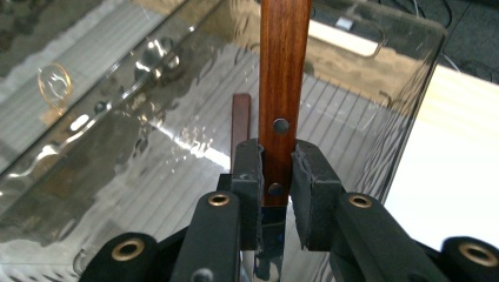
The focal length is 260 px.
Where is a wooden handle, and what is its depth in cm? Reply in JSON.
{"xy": [285, 13], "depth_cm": 7.3}
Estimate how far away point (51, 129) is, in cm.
14.4
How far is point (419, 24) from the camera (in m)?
0.172
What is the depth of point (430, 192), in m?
0.194
